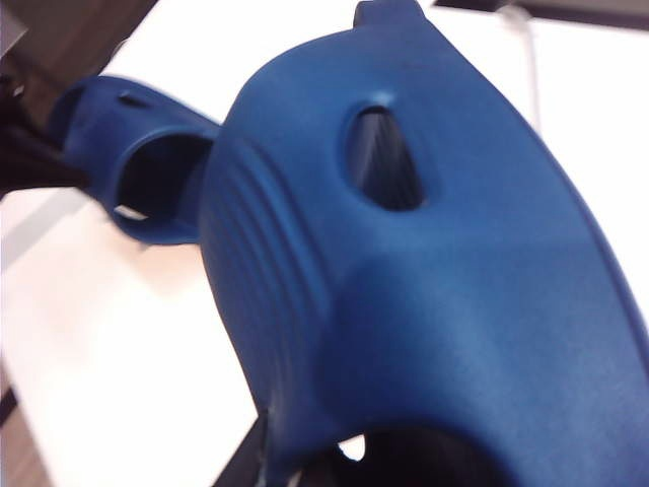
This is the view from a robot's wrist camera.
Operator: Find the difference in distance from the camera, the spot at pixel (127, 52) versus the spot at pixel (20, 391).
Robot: 10.6 inches
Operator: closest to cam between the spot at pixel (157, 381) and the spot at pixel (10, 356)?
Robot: the spot at pixel (157, 381)
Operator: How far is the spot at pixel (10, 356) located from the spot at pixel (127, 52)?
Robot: 20.0 inches
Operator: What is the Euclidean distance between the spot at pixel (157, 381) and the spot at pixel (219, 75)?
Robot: 15.1 inches
